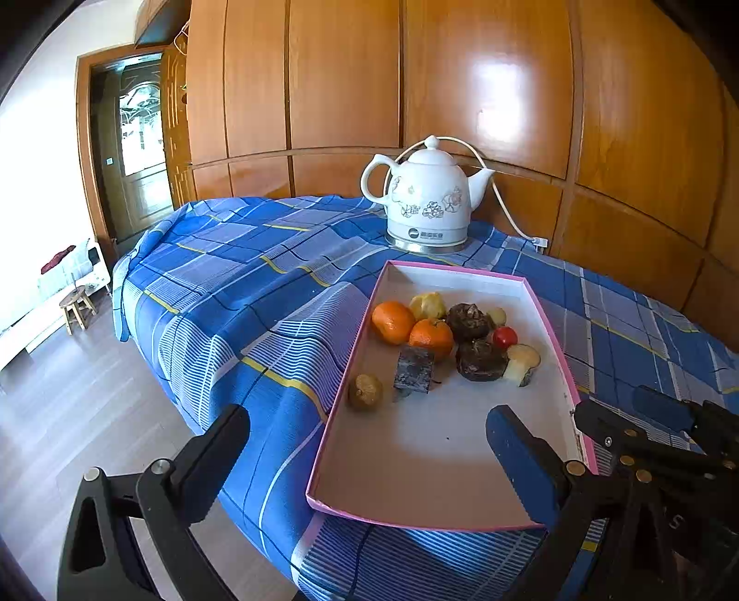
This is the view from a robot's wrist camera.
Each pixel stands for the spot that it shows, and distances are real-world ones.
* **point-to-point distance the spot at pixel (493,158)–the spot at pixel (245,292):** 0.540 metres
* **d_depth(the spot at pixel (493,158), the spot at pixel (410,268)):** 0.118 metres
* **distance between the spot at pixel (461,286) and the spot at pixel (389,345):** 0.151 metres
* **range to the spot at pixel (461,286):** 0.357 metres
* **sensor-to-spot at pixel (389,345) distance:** 0.272 metres
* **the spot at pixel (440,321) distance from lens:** 0.247 metres
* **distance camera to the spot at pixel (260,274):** 0.390 metres
